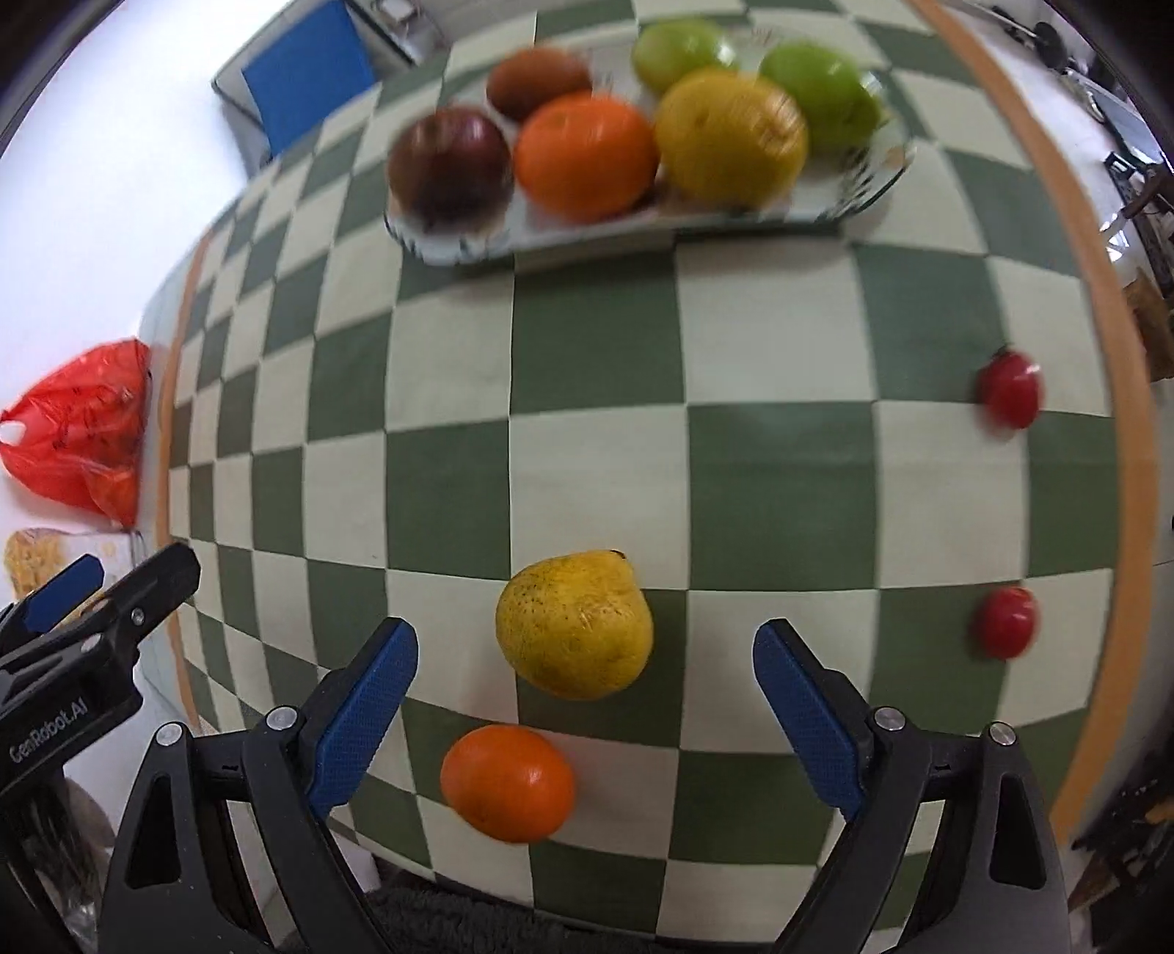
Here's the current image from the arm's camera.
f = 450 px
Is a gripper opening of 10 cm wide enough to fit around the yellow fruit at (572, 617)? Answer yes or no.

Yes

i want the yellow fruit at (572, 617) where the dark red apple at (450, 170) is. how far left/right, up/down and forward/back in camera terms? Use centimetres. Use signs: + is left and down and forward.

[5.7, -18.4, 2.0]

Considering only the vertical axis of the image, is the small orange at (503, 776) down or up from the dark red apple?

down

